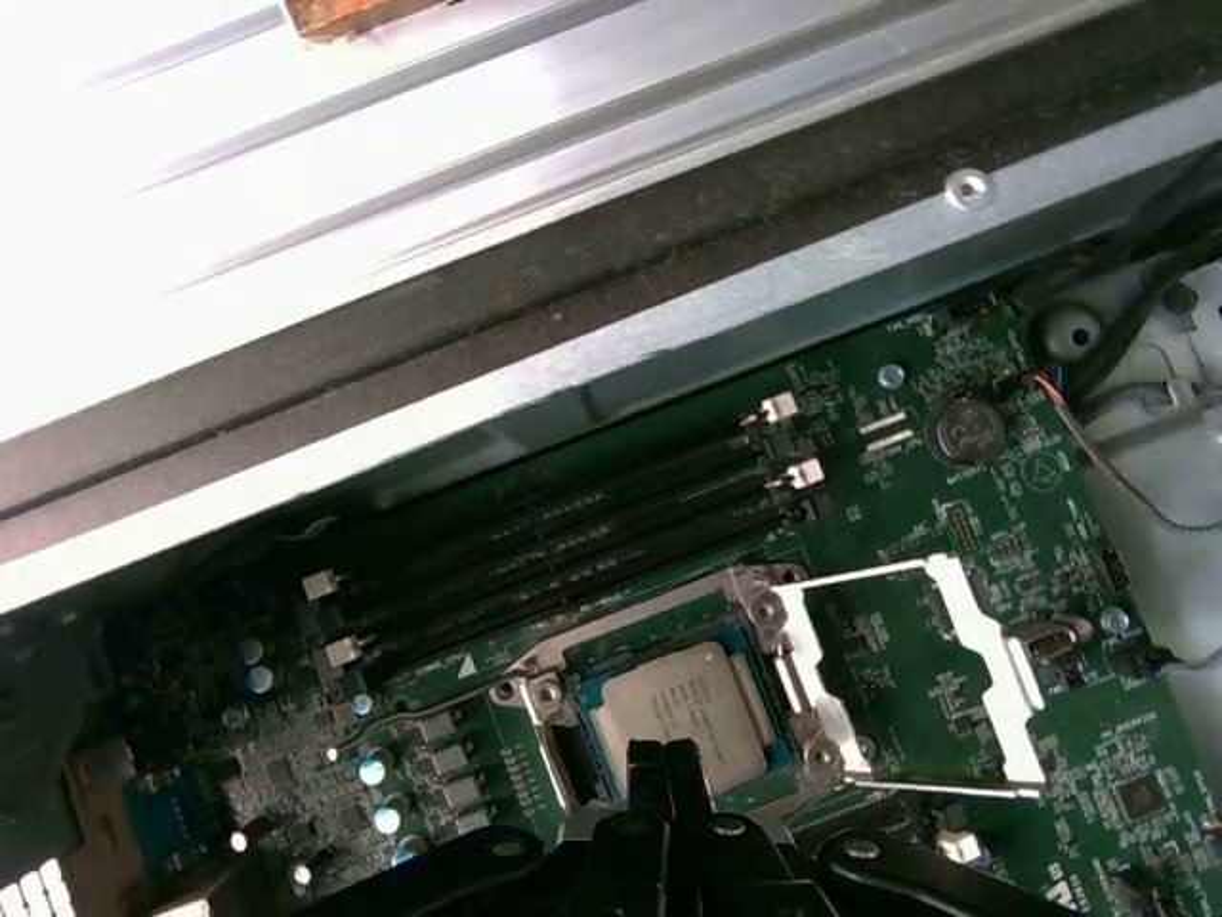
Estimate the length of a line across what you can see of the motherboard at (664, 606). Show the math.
Real size ≈ 30.5 cm
Endpoints: (155, 606), (1133, 606)
Size in pixels = 1133 - 155 = 978 px
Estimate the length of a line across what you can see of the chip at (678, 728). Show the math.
Real size ≈ 4.3 cm
Endpoints: (608, 754), (747, 704)
Size in pixels = sqrt((747 - 608)^2 + (754 - 704)^2) = 148 px
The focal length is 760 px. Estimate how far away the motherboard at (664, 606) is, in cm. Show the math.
Distance = focal length * real size / size in pixels = 760 * 30.5 / 978 = 23.7 cm
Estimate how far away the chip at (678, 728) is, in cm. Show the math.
Distance = focal length * real size / size in pixels = 760 * 4.3 / 148 = 22.1 cm
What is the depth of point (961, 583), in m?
0.18
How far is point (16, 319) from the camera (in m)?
0.26
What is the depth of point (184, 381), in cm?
8.5
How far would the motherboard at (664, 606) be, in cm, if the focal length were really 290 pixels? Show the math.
Distance = focal length * real size / size in pixels = 290 * 30.5 / 978 = 9.0 cm
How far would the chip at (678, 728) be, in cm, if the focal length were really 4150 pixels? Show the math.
Distance = focal length * real size / size in pixels = 4150 * 4.3 / 148 = 120.6 cm
